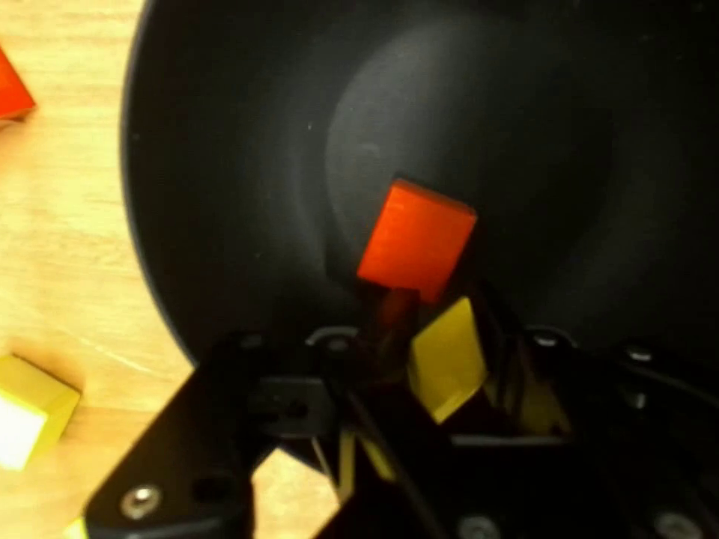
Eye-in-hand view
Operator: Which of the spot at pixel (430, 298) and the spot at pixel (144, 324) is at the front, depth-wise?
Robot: the spot at pixel (430, 298)
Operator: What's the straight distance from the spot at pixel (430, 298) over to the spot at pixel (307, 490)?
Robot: about 107 mm
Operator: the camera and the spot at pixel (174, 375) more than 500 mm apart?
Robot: no
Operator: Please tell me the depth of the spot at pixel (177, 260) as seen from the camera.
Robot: about 139 mm
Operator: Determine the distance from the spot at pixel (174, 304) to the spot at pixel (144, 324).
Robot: about 86 mm
